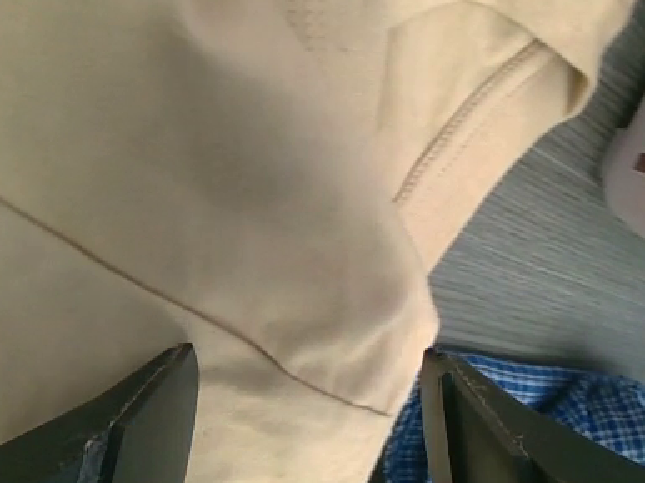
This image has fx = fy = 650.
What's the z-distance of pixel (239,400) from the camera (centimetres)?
16.4 cm
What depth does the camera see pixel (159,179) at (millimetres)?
139 mm
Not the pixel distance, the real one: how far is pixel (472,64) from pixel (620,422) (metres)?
0.168 m
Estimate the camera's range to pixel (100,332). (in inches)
5.7 in
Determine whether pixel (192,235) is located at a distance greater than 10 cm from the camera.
yes
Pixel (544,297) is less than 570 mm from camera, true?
yes
